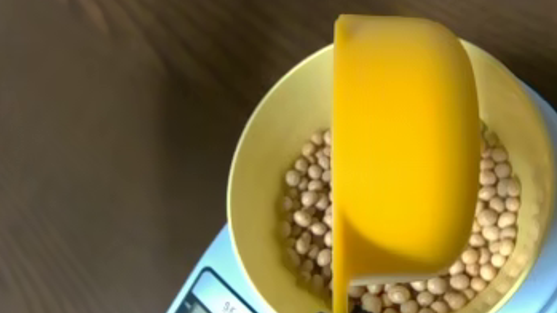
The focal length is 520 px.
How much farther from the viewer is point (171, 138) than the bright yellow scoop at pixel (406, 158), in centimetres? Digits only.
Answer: 24.9
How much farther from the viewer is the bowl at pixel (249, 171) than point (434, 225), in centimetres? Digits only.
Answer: 11.9
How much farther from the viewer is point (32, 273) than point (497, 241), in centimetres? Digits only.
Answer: 17.0
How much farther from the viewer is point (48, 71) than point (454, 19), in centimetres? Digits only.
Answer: 14.0
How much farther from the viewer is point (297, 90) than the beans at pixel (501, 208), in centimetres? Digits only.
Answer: 3.0
